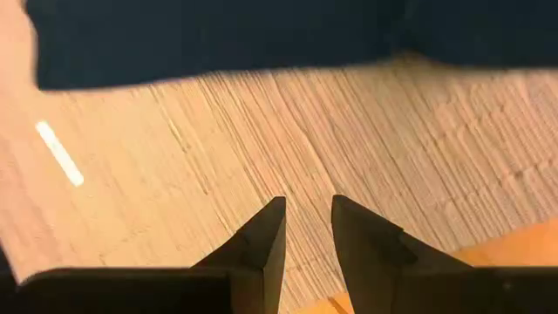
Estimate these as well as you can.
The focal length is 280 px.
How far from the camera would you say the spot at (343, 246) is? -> about 0.091 m
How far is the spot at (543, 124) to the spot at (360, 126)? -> about 0.064 m
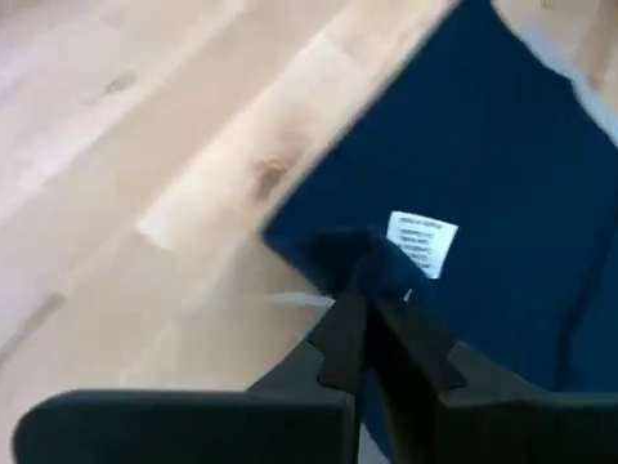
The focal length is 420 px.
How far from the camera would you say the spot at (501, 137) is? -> about 0.327 m
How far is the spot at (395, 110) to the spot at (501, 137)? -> about 0.098 m
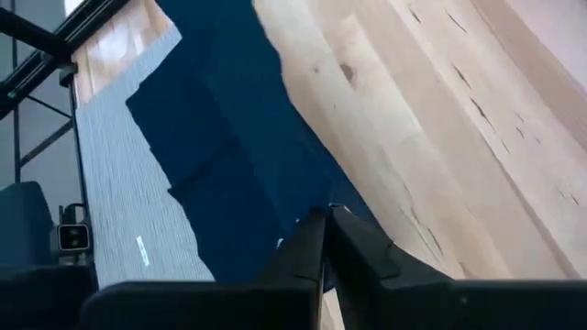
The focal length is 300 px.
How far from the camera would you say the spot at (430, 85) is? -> about 0.321 m
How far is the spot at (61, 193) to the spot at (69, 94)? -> about 0.215 m
